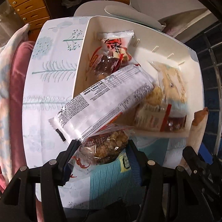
From the lens, the long white packet at (104, 106) is about 12 cm away.
Of the white bin at (80, 68) and point (15, 74), the camera is farther from point (15, 74).
The real-world distance between the tabletop at (50, 71) and the white bin at (80, 68) is approximately 12 cm.
The real-world distance between point (141, 63) and the long white packet at (104, 106) is approximately 21 cm.
The z-distance from the camera to the tabletop at (50, 71) is 22 cm.
